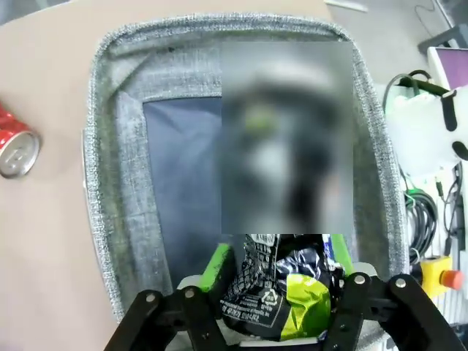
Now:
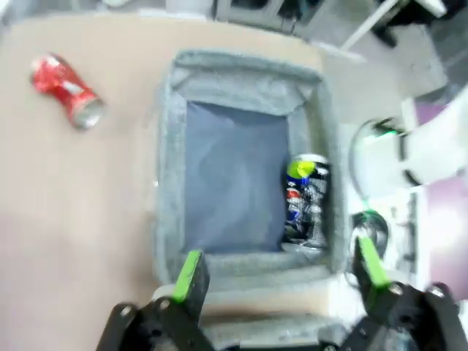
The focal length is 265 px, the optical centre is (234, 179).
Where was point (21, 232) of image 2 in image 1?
out of view
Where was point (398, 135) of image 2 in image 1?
[440, 96]
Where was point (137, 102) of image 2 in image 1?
[79, 120]
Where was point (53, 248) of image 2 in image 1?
[29, 325]
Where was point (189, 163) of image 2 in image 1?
[163, 195]
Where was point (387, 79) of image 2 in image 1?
[394, 25]
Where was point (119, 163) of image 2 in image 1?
[71, 212]
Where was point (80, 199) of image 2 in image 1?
[38, 266]
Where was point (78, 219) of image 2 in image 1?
[44, 291]
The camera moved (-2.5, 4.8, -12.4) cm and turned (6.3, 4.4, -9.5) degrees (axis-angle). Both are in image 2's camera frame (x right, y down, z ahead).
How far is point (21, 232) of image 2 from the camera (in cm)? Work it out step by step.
In image 1: out of view, so can't triangulate
Depth ~ 26.7 cm
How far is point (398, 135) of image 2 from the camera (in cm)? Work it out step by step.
In image 1: (440, 96)
Lens distortion: too large to triangulate
Depth ~ 46.2 cm
